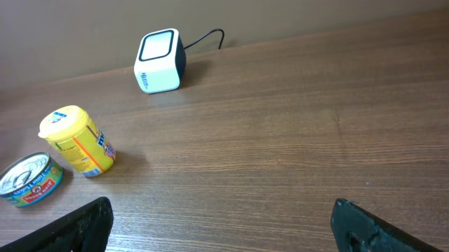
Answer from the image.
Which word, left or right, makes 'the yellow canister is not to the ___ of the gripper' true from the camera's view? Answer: Right
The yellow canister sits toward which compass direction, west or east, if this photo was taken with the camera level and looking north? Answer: West
